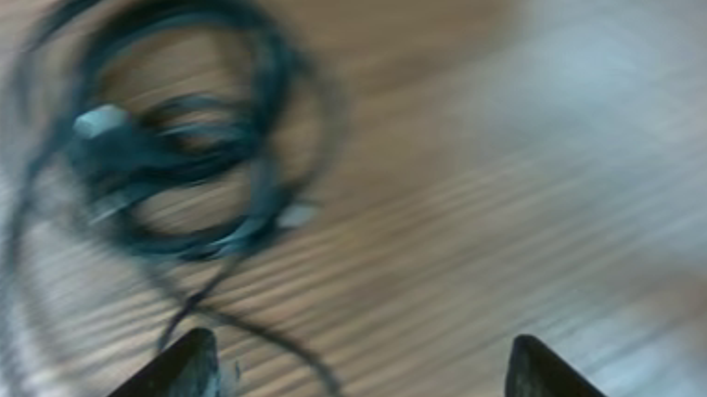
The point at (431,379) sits 277 mm from the camera.
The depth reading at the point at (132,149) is 241 mm.
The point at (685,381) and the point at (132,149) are 292 mm apart.
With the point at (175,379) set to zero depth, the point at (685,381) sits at 236 mm.
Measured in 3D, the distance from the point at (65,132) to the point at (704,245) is 311 mm.
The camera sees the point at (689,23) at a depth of 306 mm.
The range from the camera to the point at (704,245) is 313 mm.
